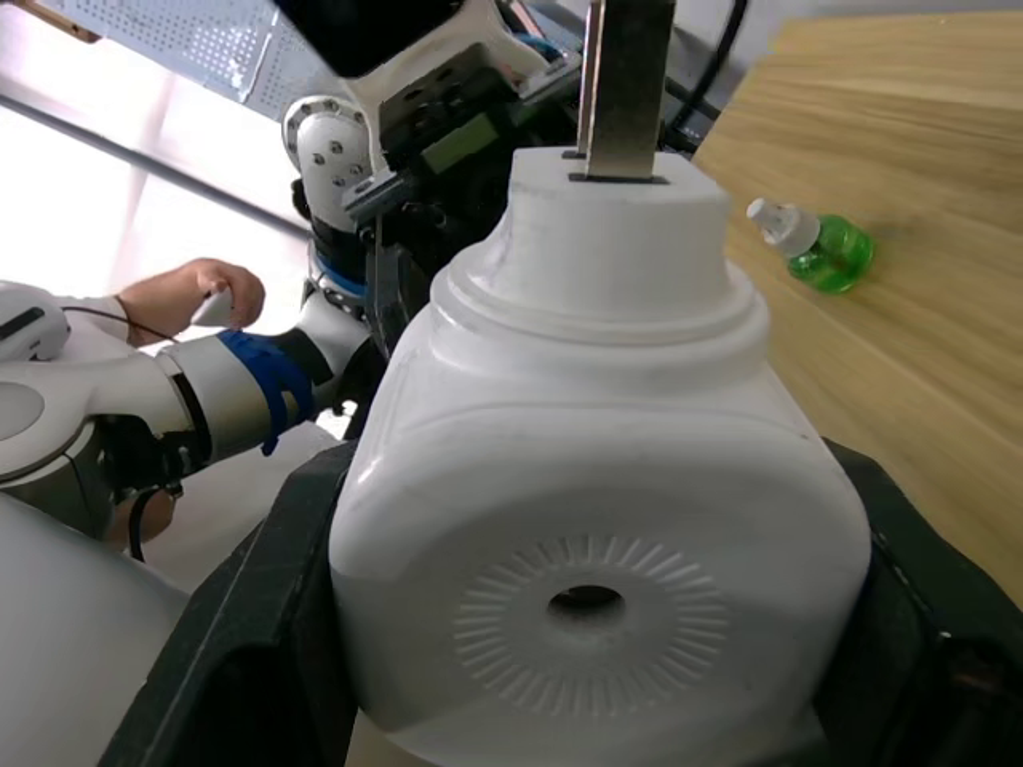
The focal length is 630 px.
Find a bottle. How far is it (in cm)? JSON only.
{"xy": [825, 248], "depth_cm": 38.4}
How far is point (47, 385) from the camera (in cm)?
27.2
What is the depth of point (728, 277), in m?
0.067
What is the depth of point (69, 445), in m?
0.258
